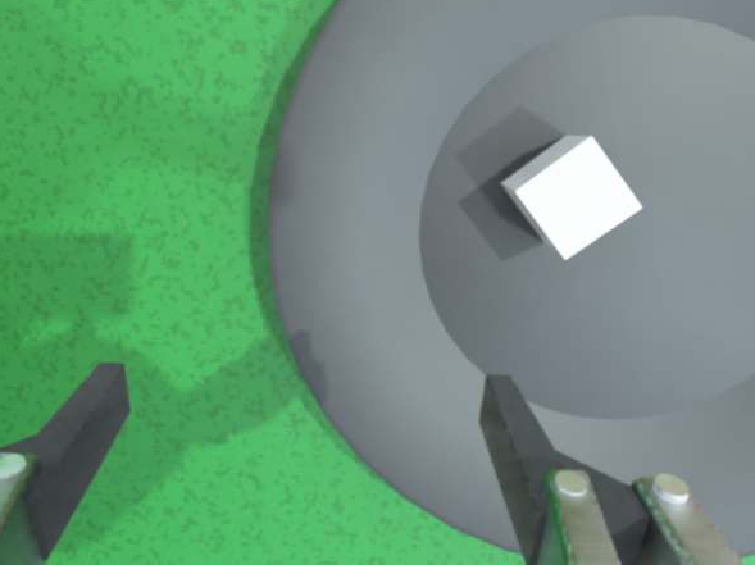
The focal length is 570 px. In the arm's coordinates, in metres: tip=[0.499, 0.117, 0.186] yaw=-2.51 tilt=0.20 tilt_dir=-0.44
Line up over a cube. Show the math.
Cube: at (571, 194)
Spot straight below the gripper: (350, 269)
Gap right in the picture ≈ 0.074 m
Gap up in the picture ≈ 0.035 m
Picture right, in the arm's axes = (cos(yaw), sin(yaw)) = (cos(-2.51), sin(-2.51)) = (-0.807, -0.590)
Picture up, in the arm's axes = (-sin(yaw), cos(yaw)) = (0.590, -0.807)
Move = gap right × picture right + gap up × picture up = 0.074 × (-0.807, -0.590) + 0.035 × (0.590, -0.807) = (-0.039, -0.072) m
Target = tip + move = (0.499, 0.117) + (-0.039, -0.072) = (0.460, 0.045) m
Length of the move = √((-0.039)² + (-0.072)²) = 0.082 m
Already lined up (within 0.02 m)? 0.082 ≥ 0.02, so no
